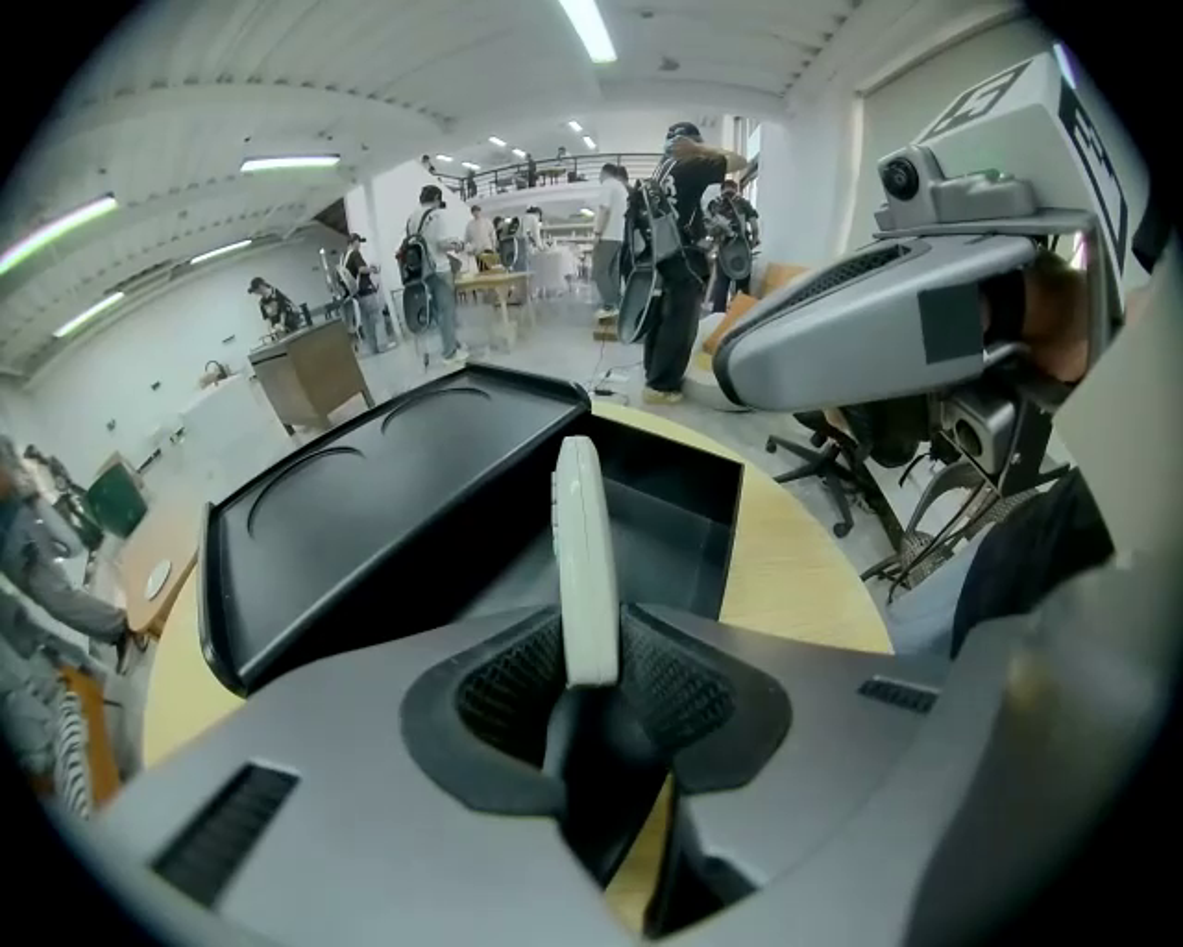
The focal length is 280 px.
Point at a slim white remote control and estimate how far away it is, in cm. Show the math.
Pixel: (585, 553)
Edges: (556, 564), (613, 559)
Apparent size = √((613 − 556)² + (564 − 559)²) = 57 px
Physical size ≈ 2.2 cm
Depth = focal length × physical size ÷ apparent size = 280 × 2.2 ÷ 57 = 10.8 cm
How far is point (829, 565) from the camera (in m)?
0.173
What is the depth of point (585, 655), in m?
0.093
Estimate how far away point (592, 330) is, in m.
3.101
